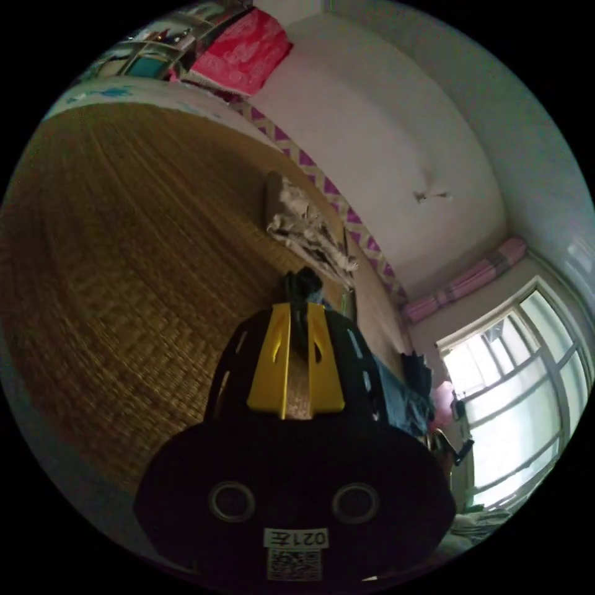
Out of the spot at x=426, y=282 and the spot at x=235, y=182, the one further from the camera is the spot at x=426, y=282.
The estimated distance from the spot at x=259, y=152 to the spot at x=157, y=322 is 853 millimetres.
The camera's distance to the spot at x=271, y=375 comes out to 72 millimetres.
